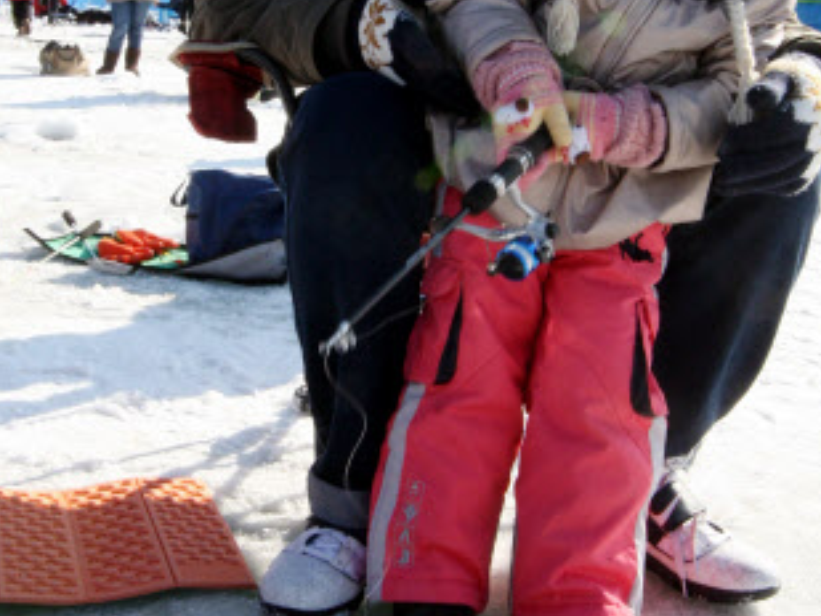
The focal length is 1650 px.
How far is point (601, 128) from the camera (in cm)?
166.6
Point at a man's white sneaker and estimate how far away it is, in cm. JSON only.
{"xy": [702, 553], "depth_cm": 177.0}
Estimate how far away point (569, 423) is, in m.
1.635
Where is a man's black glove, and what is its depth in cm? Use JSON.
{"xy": [779, 131], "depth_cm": 160.6}
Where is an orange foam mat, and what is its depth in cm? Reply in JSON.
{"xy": [67, 545], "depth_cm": 174.3}
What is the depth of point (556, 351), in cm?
166.3
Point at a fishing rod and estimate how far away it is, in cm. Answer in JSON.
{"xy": [476, 203], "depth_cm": 155.0}
